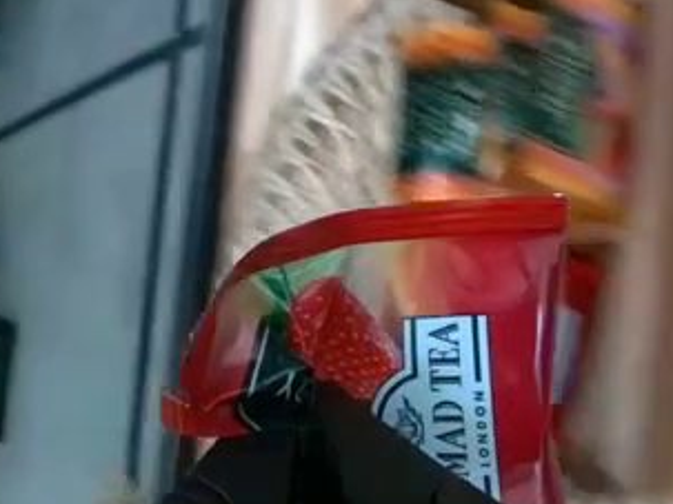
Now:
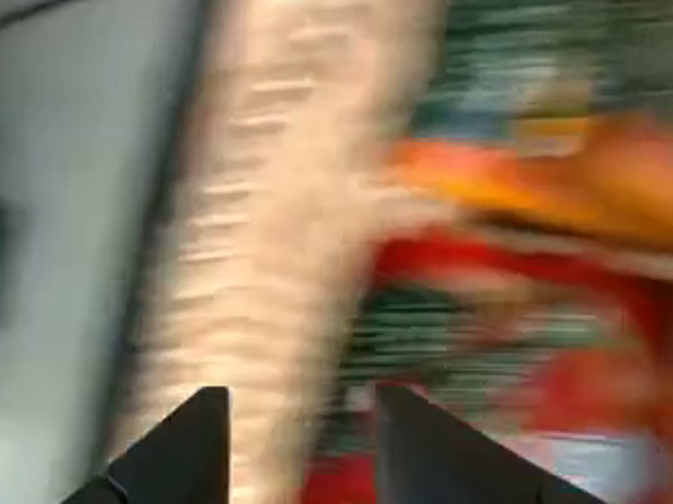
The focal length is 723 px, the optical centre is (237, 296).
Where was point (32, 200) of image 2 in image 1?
[26, 313]
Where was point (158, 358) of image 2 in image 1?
hidden
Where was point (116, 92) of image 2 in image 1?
[90, 201]
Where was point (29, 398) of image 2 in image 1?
out of view
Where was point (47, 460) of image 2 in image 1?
out of view
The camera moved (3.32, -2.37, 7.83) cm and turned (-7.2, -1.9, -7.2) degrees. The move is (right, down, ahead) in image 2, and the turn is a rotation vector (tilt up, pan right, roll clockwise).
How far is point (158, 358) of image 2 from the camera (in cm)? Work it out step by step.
Same point in image 1: hidden, so can't triangulate
Estimated depth ~ 36.8 cm
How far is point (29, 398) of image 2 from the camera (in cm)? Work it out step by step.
Same point in image 1: out of view, so can't triangulate
Estimated depth ~ 235.5 cm
